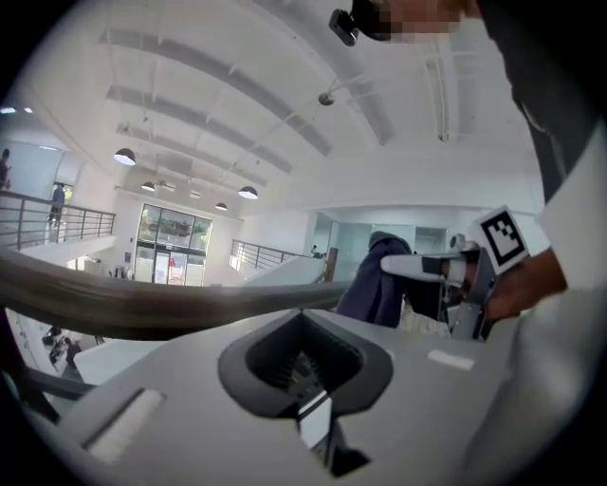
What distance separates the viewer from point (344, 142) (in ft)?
9.444

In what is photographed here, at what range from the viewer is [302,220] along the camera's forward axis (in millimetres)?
3865

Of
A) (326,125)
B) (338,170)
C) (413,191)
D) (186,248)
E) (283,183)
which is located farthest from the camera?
(186,248)

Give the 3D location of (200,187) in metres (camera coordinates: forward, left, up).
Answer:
(5.374, 4.483, 2.443)

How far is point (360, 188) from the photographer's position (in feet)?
8.734

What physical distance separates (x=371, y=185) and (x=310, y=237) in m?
2.030

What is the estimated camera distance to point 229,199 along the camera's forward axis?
6335 mm

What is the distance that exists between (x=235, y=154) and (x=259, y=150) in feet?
2.677

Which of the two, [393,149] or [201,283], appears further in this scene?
[201,283]

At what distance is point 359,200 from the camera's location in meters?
2.617

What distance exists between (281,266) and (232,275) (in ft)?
19.039

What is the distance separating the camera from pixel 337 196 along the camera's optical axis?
303.3 cm

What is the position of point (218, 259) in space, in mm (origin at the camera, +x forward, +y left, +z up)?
(6830, 4324, -865)

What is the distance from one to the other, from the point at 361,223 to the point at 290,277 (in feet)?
10.916

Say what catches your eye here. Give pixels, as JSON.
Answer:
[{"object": "blurred handrail", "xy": [142, 305]}, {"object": "cloth", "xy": [375, 285]}]

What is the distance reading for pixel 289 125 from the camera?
2413 mm

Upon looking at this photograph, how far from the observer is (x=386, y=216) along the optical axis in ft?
11.048

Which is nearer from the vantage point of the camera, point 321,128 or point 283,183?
point 321,128
